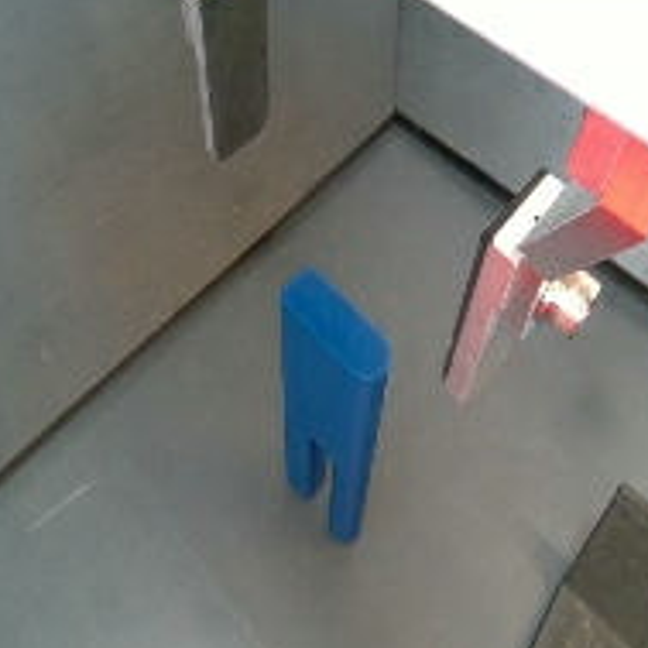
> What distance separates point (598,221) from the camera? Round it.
9 cm
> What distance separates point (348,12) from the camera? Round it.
35 cm
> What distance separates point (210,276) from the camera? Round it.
30 cm
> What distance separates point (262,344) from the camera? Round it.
29 cm
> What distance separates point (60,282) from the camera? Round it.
25 cm
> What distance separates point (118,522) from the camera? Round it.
24 cm
